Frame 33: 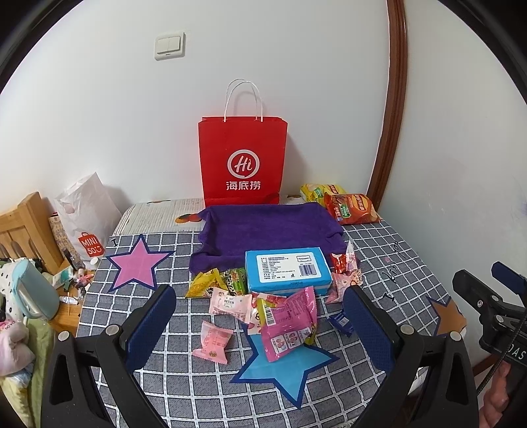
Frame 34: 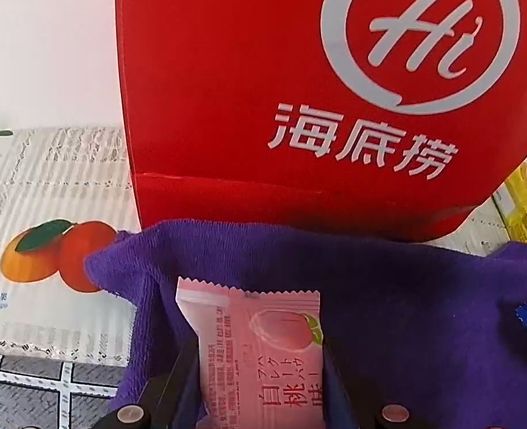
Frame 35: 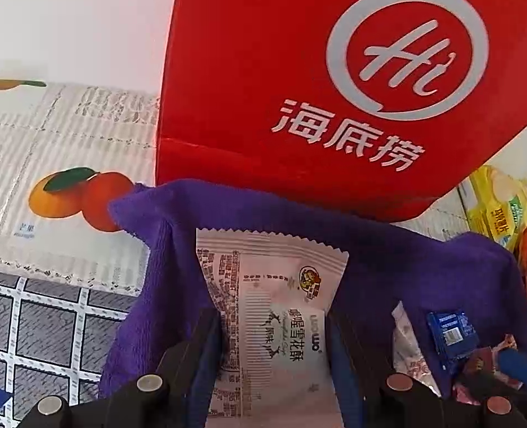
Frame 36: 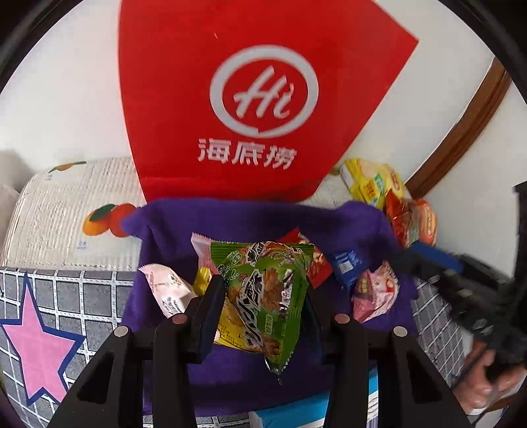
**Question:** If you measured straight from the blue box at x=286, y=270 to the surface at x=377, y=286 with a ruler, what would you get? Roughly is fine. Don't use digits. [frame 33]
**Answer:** nine inches

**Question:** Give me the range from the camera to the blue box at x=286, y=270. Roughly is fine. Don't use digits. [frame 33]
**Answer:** fourteen inches

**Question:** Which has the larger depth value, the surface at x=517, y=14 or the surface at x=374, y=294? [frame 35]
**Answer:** the surface at x=374, y=294

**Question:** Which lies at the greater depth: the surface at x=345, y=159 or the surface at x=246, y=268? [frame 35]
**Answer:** the surface at x=345, y=159

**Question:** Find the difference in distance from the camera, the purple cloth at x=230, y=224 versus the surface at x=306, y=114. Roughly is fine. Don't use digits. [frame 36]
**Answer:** three inches

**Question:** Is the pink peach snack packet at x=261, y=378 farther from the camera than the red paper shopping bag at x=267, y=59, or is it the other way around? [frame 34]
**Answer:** the red paper shopping bag

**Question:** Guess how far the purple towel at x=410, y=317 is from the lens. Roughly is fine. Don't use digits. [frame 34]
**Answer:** eight inches

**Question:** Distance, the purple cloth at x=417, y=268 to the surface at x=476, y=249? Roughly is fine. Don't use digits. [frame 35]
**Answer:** three inches

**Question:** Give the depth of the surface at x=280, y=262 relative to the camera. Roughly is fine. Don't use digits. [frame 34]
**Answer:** seven inches

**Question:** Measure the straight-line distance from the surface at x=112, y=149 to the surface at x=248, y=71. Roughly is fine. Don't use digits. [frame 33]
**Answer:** nineteen inches

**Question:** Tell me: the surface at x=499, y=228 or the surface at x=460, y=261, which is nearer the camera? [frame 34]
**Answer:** the surface at x=460, y=261

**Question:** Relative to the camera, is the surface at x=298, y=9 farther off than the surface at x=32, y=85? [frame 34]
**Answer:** no

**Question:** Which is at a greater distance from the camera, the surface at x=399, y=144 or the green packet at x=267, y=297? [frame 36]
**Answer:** the surface at x=399, y=144

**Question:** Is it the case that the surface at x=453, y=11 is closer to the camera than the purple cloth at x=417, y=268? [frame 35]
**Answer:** yes

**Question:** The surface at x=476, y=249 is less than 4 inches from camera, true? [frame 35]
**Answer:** no

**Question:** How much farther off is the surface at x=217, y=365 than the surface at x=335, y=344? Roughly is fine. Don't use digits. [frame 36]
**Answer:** four inches

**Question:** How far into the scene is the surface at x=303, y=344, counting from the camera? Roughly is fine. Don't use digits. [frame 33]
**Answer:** twelve inches

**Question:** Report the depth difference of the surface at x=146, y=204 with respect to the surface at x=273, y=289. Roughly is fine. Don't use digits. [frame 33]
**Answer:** eleven inches

